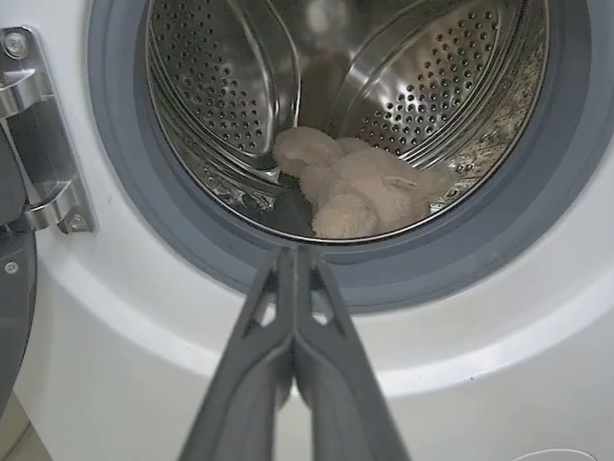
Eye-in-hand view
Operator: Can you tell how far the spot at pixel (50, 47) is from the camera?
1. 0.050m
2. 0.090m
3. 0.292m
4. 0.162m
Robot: 3. 0.292m
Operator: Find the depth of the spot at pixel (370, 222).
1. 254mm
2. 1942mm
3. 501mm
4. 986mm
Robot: 3. 501mm
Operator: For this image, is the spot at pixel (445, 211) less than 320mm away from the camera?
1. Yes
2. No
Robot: 2. No
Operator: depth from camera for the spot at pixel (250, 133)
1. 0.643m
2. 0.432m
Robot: 1. 0.643m
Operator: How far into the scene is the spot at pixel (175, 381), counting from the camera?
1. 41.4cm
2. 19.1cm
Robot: 1. 41.4cm
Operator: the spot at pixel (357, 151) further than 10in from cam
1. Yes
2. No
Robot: 1. Yes
